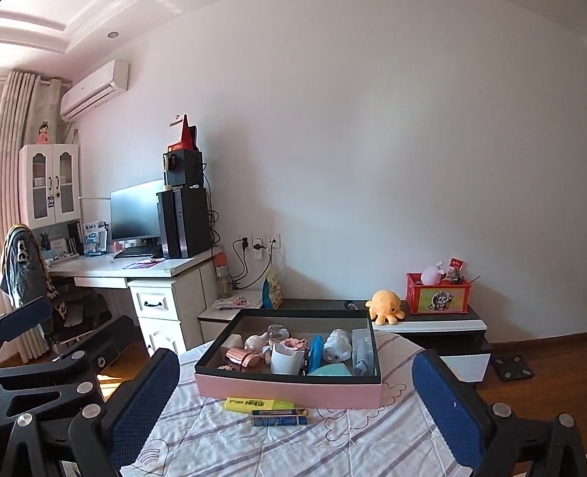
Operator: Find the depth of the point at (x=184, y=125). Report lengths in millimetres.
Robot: Roughly 1393mm from the viewpoint.
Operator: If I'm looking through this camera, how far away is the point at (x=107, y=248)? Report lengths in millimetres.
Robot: Approximately 1895mm.
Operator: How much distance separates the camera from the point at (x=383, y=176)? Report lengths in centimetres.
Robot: Approximately 145.8cm.
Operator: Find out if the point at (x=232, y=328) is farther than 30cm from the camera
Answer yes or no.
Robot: Yes.
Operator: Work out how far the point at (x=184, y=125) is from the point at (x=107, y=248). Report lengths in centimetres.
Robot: roughly 123.4cm
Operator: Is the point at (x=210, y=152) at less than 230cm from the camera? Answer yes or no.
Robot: Yes.
